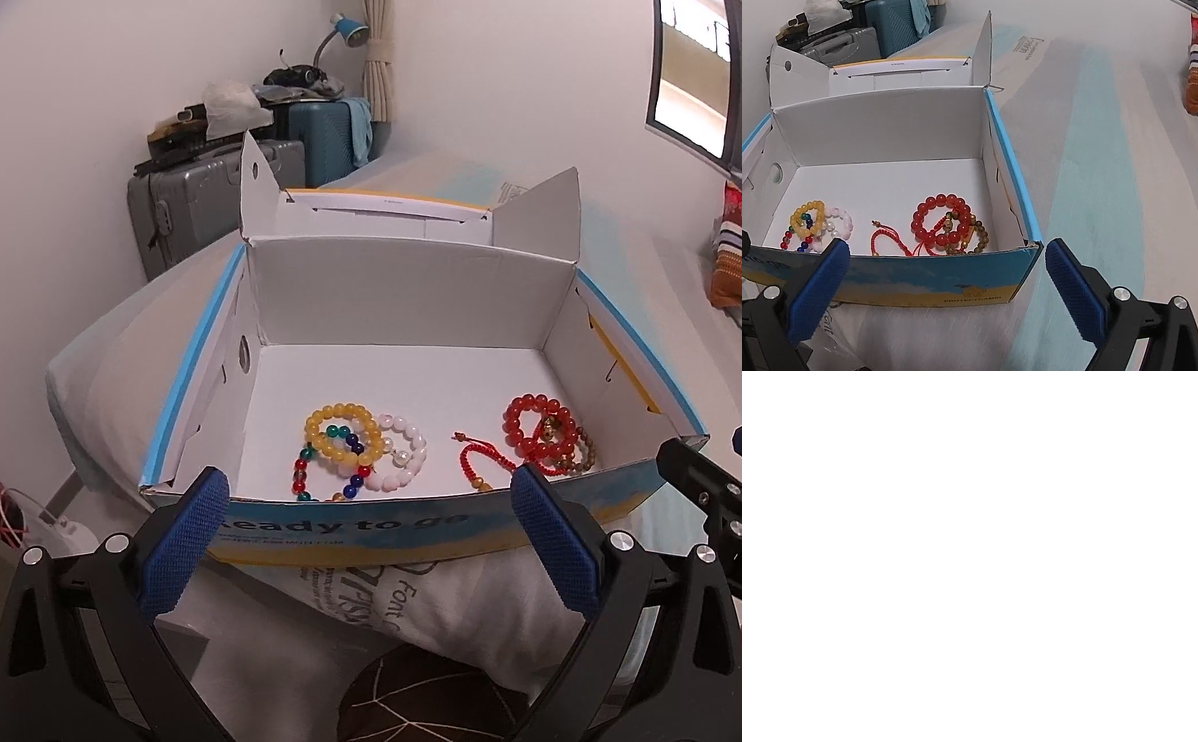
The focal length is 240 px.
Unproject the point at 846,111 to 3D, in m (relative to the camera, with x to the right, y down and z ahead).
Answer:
(-0.172, -0.103, 0.297)

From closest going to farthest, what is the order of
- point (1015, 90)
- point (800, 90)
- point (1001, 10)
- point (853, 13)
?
point (800, 90) → point (1015, 90) → point (853, 13) → point (1001, 10)

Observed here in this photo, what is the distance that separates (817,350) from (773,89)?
1.238 feet

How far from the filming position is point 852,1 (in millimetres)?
718

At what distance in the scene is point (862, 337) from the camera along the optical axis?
0.197 meters

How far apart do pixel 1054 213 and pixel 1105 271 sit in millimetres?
102

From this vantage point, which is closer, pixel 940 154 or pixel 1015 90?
pixel 940 154

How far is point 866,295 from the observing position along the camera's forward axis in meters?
0.194

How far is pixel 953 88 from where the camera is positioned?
0.294m

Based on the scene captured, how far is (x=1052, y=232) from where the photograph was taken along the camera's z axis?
285 millimetres

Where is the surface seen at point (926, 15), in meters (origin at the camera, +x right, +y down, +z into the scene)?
(-0.208, -0.866, 1.009)

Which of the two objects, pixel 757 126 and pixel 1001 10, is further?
pixel 1001 10

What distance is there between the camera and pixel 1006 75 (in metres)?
0.675

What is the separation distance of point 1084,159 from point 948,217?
0.259 meters

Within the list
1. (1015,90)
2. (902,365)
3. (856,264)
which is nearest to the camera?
(856,264)

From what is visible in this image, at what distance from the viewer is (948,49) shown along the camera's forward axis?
83.6 centimetres

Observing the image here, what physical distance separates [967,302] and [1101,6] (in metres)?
1.287

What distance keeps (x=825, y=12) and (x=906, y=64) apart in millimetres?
558

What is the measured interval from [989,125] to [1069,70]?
64.7 cm

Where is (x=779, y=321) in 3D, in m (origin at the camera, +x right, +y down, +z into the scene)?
(-0.055, 0.042, 0.047)

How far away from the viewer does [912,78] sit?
493 mm

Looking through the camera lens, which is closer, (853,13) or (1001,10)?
(853,13)

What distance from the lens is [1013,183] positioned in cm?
18.5
